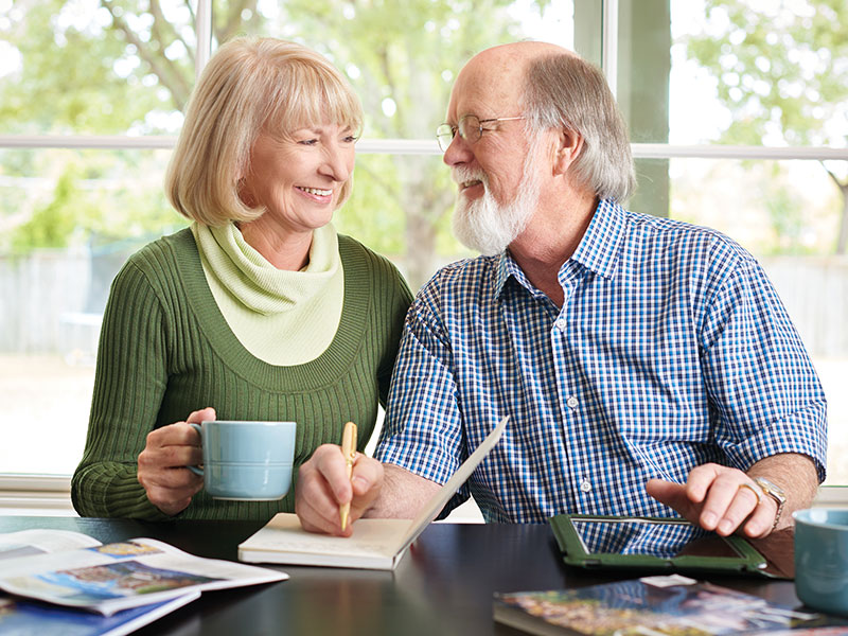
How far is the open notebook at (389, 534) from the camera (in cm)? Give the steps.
Edge pixels: (238, 551), (501, 437)
Actual span ≈ 33.9 cm
Span in the image = √((501 − 238)² + (551 − 437)²) = 287 px
Focal length ≈ 920 px
Distance from the camera = focal length × actual span ÷ span in the image = 920 × 33.9 ÷ 287 = 108.7 cm
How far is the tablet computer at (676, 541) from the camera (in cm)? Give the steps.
Edge pixels: (555, 542), (759, 551)
Actual span ≈ 24.9 cm
Span in the image = √((759 − 555)² + (551 − 542)²) = 204 px
Distance from the camera = focal length × actual span ÷ span in the image = 920 × 24.9 ÷ 204 = 112.3 cm
